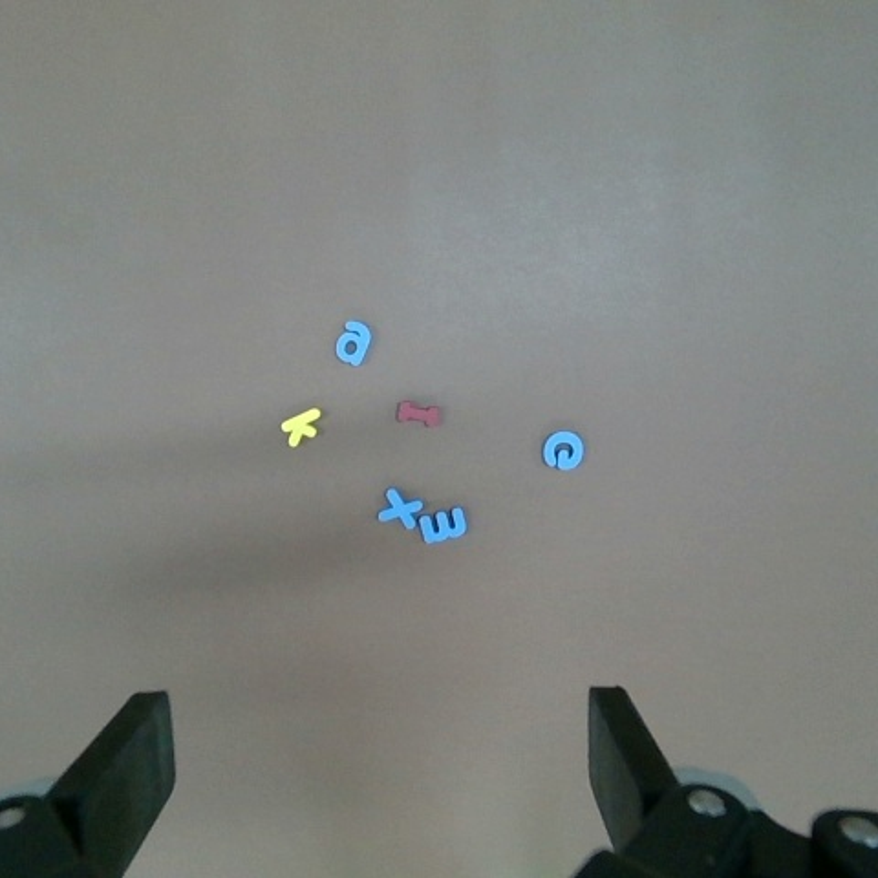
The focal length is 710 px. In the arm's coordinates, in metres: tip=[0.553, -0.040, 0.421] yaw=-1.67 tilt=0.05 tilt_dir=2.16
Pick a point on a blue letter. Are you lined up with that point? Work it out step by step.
Blue letter: pixel (447, 525)
Spot straight below the gripper: (429, 439)
Offset right in the image ≈ 0.014 m
Offset up in the image ≈ -0.073 m
Image right, in the arm's axes = (cos(yaw), sin(yaw)) = (cos(-1.67), sin(-1.67)) = (-0.099, -0.995)
Image up, in the arm's axes = (-sin(yaw), cos(yaw)) = (0.995, -0.099)
Move = offset right × image right + offset up × image up = 0.014 × (-0.099, -0.995) + (-0.073) × (0.995, -0.099) = (-0.074, -0.007) m
Goal = tip + move = (0.553, -0.040) + (-0.074, -0.007) = (0.479, -0.047) m
Distance to move = √((-0.074)² + (-0.007)²) = 0.074 m
Lined up (within 0.02 m)? 0.074 ≥ 0.02, so no
